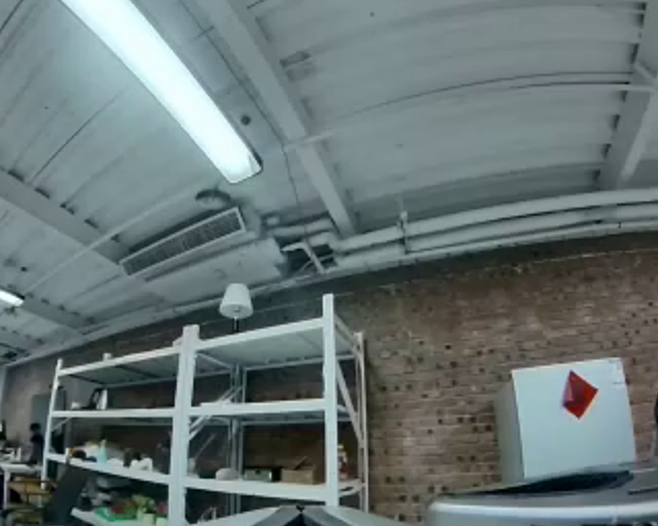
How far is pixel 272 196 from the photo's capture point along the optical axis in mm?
2230

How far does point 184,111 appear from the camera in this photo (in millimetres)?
1292

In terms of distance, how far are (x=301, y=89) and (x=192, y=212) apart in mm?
1194

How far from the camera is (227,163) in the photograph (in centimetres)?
154.2

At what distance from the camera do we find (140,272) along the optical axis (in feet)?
8.17

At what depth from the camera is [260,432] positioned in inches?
77.06

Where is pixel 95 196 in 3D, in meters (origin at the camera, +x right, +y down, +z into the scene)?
(-1.687, -0.592, 2.020)

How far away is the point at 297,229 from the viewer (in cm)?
239.6

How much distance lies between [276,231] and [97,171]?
1343 millimetres

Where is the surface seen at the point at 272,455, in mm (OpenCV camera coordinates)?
(-379, 1310, 1839)

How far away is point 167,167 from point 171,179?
106 millimetres

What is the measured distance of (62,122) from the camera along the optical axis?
1515mm

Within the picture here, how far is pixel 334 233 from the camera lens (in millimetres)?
2378

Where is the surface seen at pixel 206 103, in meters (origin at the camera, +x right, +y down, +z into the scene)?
(-0.497, -0.704, 1.281)

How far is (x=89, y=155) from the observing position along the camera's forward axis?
1.74m

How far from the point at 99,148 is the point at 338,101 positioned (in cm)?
146.7
